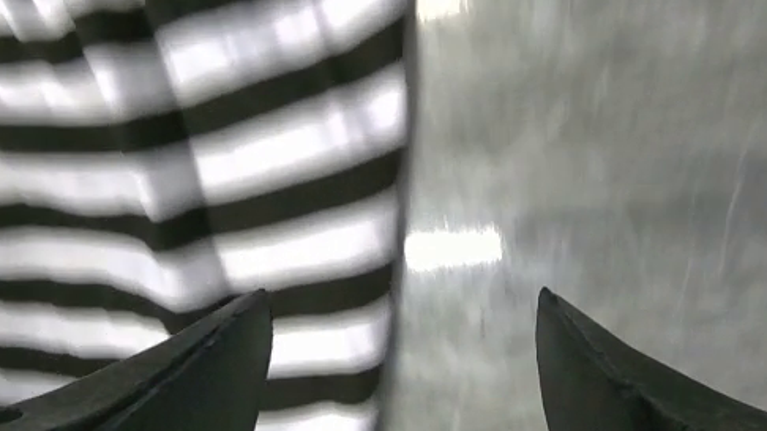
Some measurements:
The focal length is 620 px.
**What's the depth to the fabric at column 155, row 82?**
9.6 inches

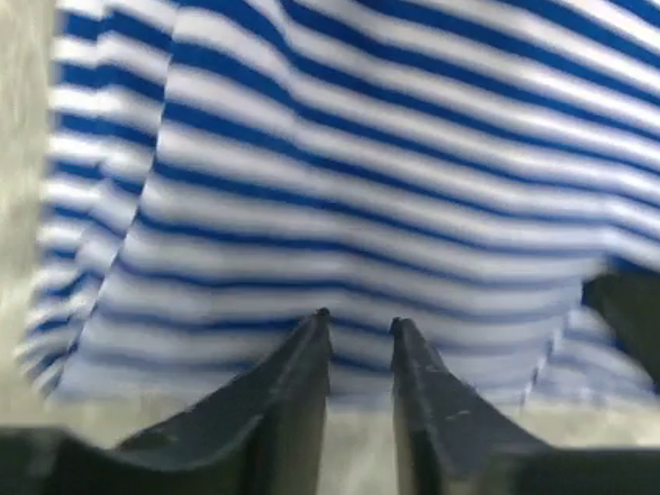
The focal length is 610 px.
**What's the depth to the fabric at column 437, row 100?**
5.7 inches

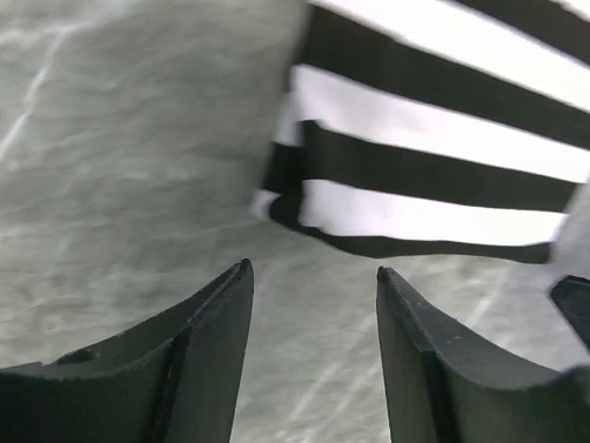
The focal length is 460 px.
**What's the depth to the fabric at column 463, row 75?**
7.7 inches

